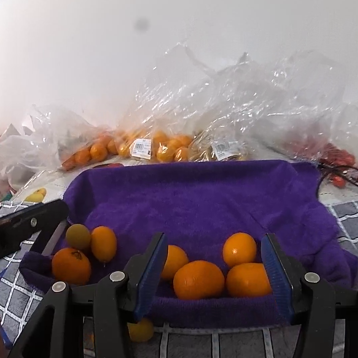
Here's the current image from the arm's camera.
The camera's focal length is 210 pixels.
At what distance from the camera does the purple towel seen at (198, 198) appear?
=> Roughly 11.0 inches.
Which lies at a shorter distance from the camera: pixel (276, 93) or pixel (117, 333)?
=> Pixel (117, 333).
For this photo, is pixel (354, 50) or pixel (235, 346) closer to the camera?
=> Pixel (235, 346).
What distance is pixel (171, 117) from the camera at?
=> Roughly 15.0 inches.
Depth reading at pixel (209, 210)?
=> Roughly 10.1 inches.
